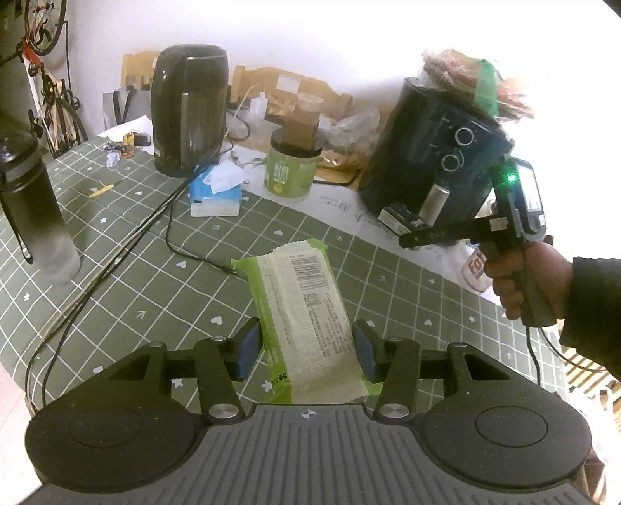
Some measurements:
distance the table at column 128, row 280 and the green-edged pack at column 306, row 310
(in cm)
Around 33.6 cm

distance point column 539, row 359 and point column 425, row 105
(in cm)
Around 54.3 cm

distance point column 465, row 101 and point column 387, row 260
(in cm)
Around 31.4 cm

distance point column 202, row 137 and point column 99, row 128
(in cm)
Around 128.7 cm

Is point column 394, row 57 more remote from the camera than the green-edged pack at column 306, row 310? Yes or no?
Yes

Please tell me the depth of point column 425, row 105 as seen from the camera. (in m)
Around 0.401 m

